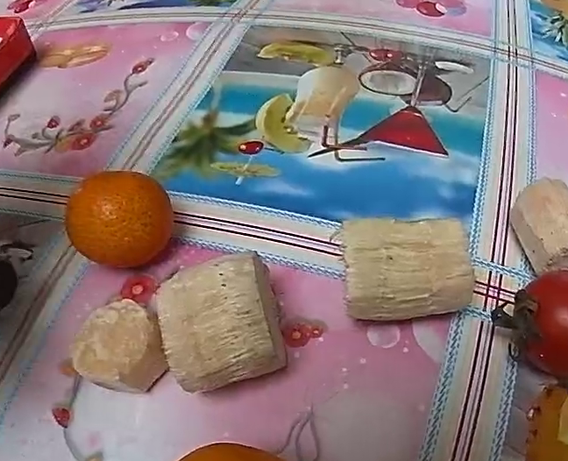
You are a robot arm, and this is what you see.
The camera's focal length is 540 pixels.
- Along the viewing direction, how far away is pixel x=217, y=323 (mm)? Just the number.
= 127
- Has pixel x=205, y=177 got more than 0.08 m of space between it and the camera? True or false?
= true
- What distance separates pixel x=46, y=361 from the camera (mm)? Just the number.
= 158
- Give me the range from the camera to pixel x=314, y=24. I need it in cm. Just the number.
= 27.6
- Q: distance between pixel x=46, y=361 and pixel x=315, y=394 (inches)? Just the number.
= 3.4
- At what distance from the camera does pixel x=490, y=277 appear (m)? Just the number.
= 0.166
